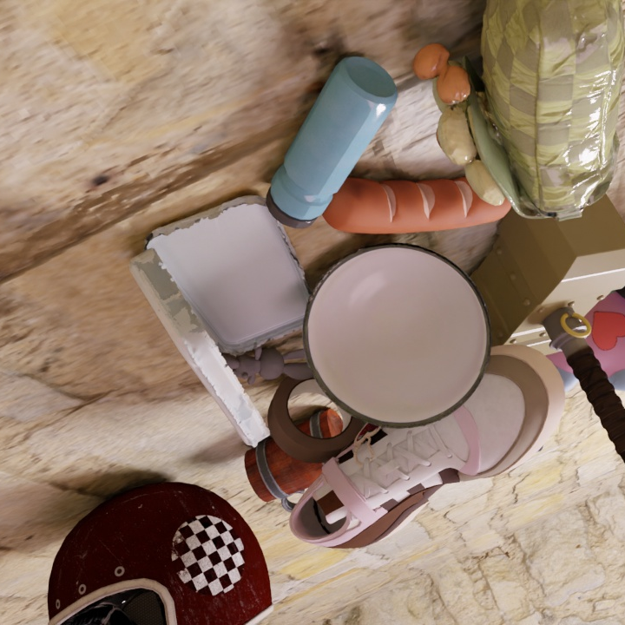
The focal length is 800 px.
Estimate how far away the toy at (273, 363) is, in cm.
73.8
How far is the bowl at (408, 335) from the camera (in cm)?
67.0
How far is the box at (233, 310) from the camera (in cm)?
59.4
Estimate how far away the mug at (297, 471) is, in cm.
94.4
